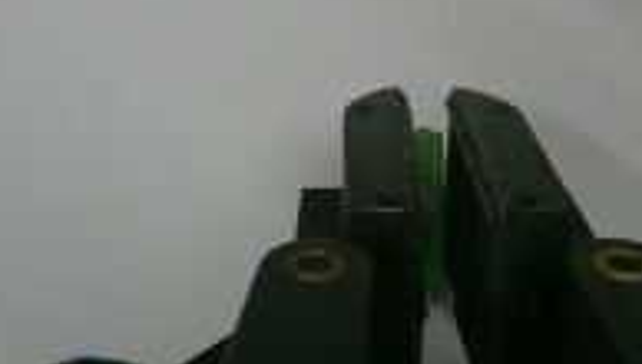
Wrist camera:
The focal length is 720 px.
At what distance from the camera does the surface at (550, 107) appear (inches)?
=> approximately 5 inches
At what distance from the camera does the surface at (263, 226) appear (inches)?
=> approximately 5 inches
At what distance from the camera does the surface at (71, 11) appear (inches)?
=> approximately 5 inches
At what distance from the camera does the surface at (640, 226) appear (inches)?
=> approximately 4 inches
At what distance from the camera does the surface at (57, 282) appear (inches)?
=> approximately 5 inches
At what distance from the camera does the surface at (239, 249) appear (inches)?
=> approximately 5 inches
